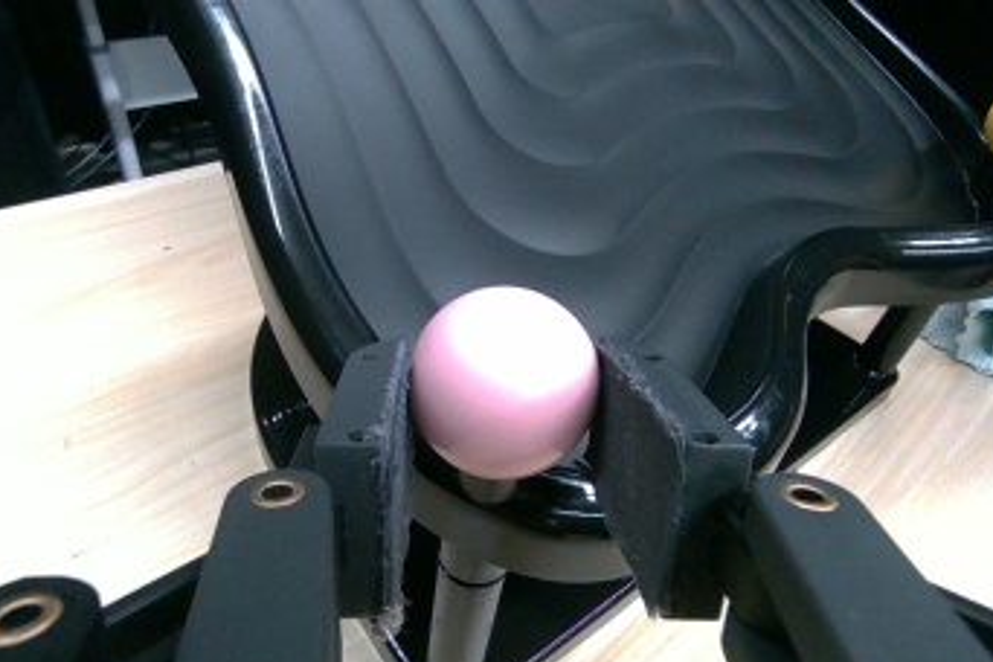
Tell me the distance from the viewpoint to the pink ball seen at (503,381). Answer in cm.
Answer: 8.3
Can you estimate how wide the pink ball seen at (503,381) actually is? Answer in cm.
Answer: 2.6
